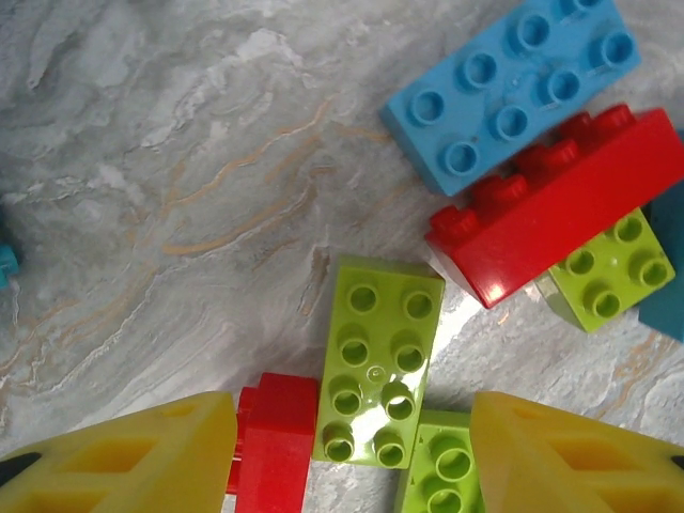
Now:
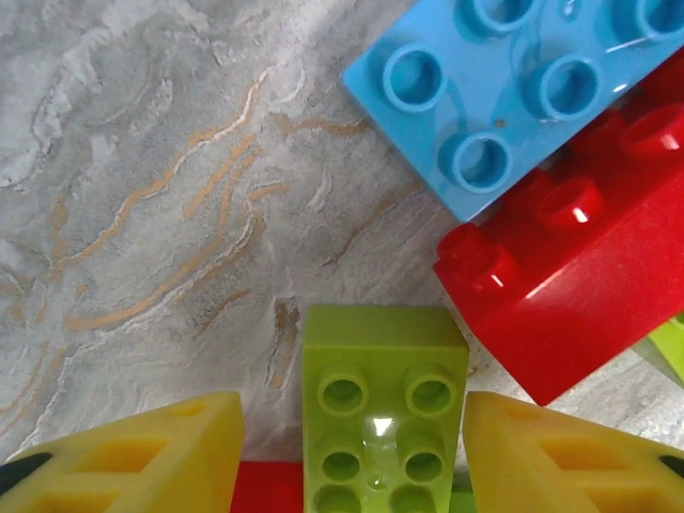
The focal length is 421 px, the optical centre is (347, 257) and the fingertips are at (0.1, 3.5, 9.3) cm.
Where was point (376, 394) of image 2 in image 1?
[384, 301]
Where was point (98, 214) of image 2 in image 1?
[205, 173]
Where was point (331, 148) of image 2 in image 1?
[367, 148]
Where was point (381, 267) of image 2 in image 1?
[389, 232]
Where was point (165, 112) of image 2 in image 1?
[264, 112]
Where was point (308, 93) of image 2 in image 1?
[357, 112]
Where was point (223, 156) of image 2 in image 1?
[297, 145]
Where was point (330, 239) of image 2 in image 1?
[358, 209]
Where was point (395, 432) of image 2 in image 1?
[392, 335]
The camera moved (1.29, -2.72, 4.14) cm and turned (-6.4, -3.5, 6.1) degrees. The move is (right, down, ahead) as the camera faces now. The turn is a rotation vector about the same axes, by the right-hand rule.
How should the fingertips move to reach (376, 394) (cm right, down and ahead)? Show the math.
In image 1: (384, 301)
Lens distortion: small
Without the rotation = (384, 301) rotated by (6.4, 3.5, -6.1) degrees = (412, 248)
Parallax in y = 248 - 394 = -146 px
Pixels from centre = 248 - 257 = -9 px
Depth = (focal length × move down - pixels from centre × move ahead) / parallax = (421 × (-2.72) - (-9) × 4.14) / (-146) = (-1145.12 - (-37.26)) / (-146) = -1107.86 / (-146) = 7.6 cm
Right of the camera = (x - centre x) × depth / focal length = (376 - 347) × 7.6 / 421 = 0.5 cm
Down from the camera = (y - centre y) × depth / focal length = (394 - 257) × 7.6 / 421 = 2.5 cm
Offset = (right, down, depth) - fingertips = (0.5, 2.5, 7.6) - (0.1, 3.5, 9.3) = (0.4, -1.0, -1.7) cm
Would closing now pinch that exact spot? maybe
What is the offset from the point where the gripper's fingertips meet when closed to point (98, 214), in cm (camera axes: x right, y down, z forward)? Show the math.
In image 1: (205, 173)
Lens distortion: small
Without the rotation = (205, 173) rotated by (6.4, 3.5, -6.1) degrees = (219, 140)
Parallax in x = 219 - 98 = 121 px
Pixels from centre = 219 - 347 = -128 px
Depth = (focal length × move right - pixels from centre × move ahead) / parallax = (421 × 1.29 - (-128) × 4.14) / 121 = (543.09 - (-529.92)) / 121 = 1073.01 / 121 = 8.9 cm
Right of the camera = (x - centre x) × depth / focal length = (98 - 347) × 8.9 / 421 = -5.3 cm
Down from the camera = (y - centre y) × depth / focal length = (214 - 257) × 8.9 / 421 = -0.9 cm
Offset = (right, down, depth) - fingertips = (-5.3, -0.9, 8.9) - (0.1, 3.5, 9.3) = (-5.4, -4.4, -0.4) cm
Would closing now pinch that exact spot? no
